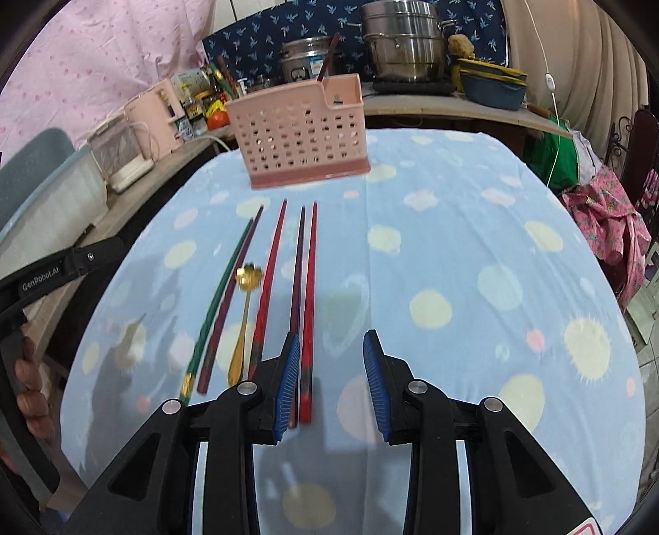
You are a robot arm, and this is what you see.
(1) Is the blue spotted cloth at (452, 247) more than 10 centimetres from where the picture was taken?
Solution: yes
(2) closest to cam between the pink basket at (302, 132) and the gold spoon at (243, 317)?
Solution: the gold spoon
